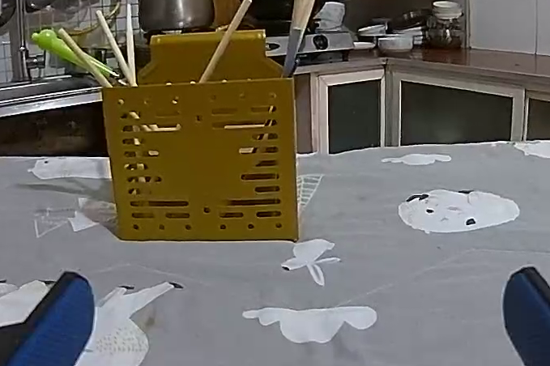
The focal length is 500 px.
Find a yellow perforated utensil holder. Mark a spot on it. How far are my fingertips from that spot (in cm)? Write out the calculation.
Where the fingertips would meet: at (300, 264), depth ≈ 12.9 cm
Yellow perforated utensil holder: at (202, 159), depth ≈ 38.6 cm
Ahead = object depth − fingertip depth = 38.6 − 12.9 = 25.7 cm
Right of the fingertips ≈ -7.5 cm
Down from the fingertips ≈ -1.1 cm
Total distance = √(ahead² + right² + down²) = √(25.7² + (-7.5)² + (-1.1)²) = 26.8 cm
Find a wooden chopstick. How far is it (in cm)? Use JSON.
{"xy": [223, 48], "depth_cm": 40.6}
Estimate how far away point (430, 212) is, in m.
0.431
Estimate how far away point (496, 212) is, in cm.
42.2
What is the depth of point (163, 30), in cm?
145.6
